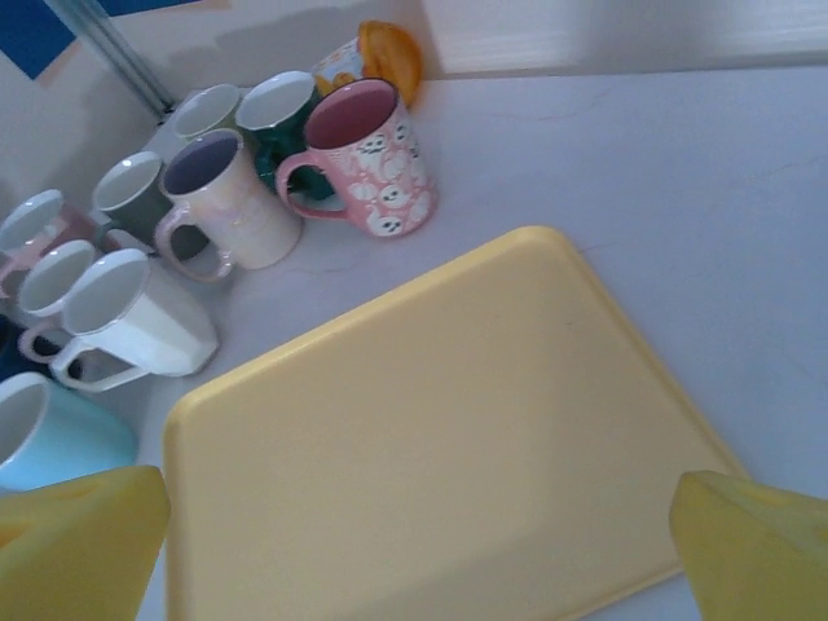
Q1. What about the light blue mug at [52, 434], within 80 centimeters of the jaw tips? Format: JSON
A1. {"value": true}

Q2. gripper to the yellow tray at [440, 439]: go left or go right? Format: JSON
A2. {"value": "right"}

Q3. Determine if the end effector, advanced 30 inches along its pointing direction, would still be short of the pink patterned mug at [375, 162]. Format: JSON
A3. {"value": false}

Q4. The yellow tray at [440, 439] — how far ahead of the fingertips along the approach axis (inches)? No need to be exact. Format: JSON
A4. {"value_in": 8}

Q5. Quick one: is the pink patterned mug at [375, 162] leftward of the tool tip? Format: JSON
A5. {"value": true}

